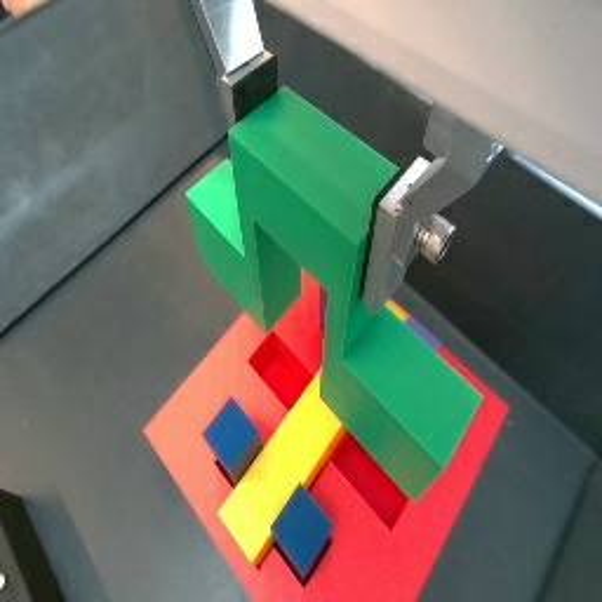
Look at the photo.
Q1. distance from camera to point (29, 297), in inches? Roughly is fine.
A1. 17

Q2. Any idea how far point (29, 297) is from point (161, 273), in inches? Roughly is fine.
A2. 6

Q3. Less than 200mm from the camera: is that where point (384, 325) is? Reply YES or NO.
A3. YES

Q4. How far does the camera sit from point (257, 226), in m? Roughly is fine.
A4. 0.16

